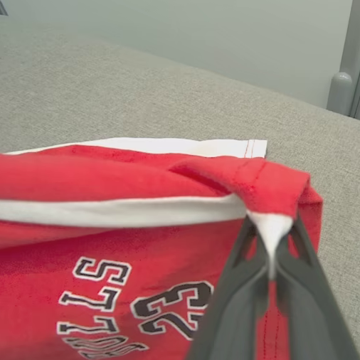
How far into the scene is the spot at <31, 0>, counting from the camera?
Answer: Roughly 953 millimetres.
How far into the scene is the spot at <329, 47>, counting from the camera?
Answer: Roughly 562 millimetres.
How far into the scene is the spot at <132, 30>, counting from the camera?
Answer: Roughly 813 millimetres.
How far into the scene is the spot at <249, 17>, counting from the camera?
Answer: Roughly 618 millimetres.
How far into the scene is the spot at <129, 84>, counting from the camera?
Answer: Roughly 400 millimetres.
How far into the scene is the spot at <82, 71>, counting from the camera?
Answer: Roughly 429 millimetres.
